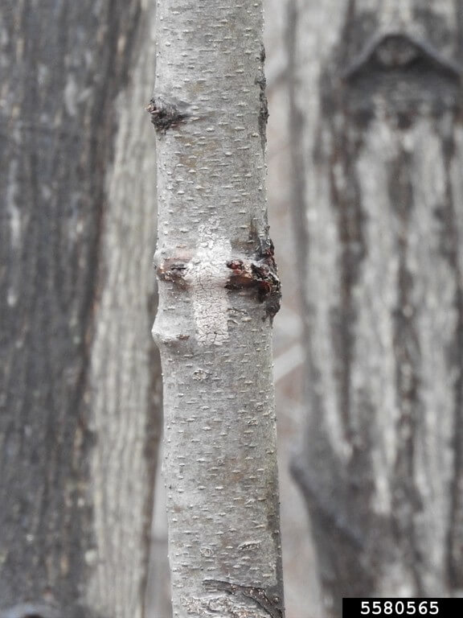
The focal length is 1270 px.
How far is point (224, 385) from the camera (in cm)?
35.5
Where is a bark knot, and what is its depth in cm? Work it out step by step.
Position in the image: (166, 113)
Edge pixels: (146, 110), (189, 116)
Span in the image = sqrt((189 - 146)**2 + (116 - 110)**2) = 43 px
Real span ~ 1.2 cm
Depth = focal length * real span / span in the image = 1270 * 1.2 / 43 = 35.4 cm
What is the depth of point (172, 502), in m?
0.36
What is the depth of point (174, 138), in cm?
35.5
